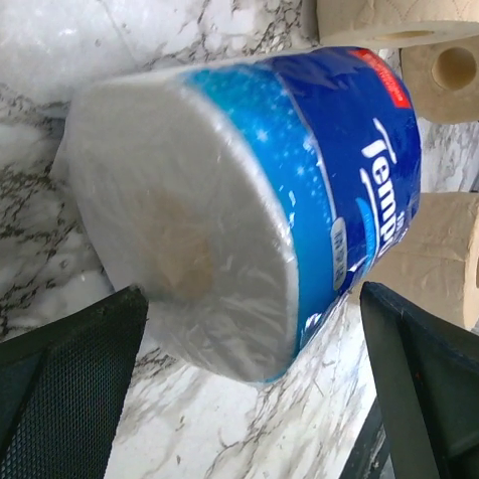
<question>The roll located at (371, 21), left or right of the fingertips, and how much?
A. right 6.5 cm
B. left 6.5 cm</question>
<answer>A</answer>
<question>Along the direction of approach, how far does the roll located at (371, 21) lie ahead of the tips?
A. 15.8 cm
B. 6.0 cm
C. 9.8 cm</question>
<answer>A</answer>
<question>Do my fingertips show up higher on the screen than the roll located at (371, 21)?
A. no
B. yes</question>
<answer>A</answer>
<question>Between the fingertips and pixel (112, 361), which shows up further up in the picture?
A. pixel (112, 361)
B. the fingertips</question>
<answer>B</answer>
